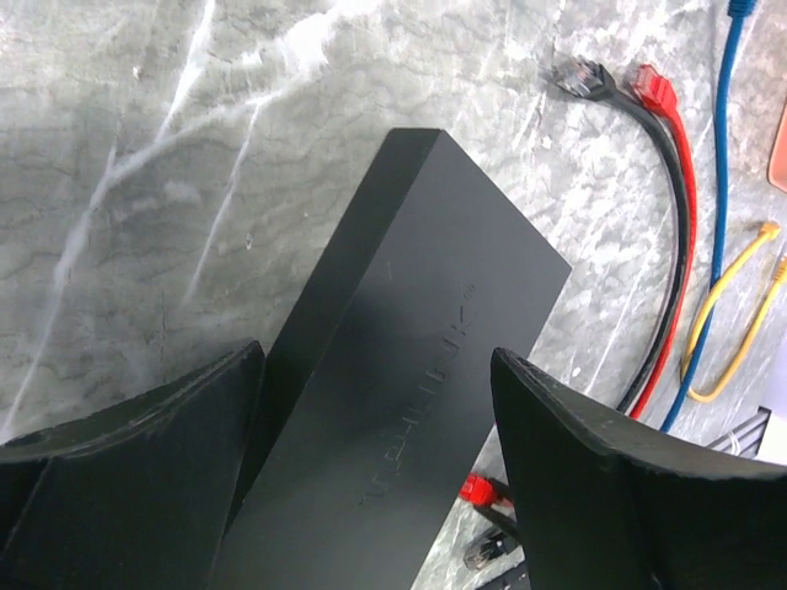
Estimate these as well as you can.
Prompt: Determine whether the plug at x=654, y=91 is narrower than 4cm. Return a boolean.
Response: true

Prompt: How far off is the plug at x=654, y=91 from whoever took this picture? Reply in plain English.
Response: Approximately 23.8cm.

